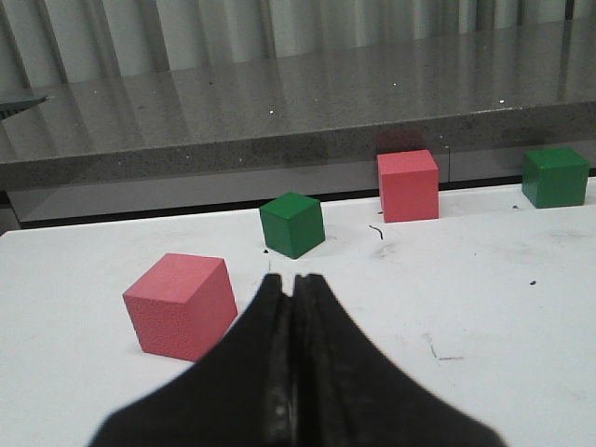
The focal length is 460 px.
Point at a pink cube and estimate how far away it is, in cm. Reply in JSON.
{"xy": [181, 306], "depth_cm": 34.0}
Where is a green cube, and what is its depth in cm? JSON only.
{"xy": [291, 218], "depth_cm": 46.0}
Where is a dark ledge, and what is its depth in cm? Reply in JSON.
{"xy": [504, 112], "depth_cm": 52.1}
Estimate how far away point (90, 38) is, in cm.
120.0
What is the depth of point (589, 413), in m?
0.28
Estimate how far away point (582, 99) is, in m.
0.52
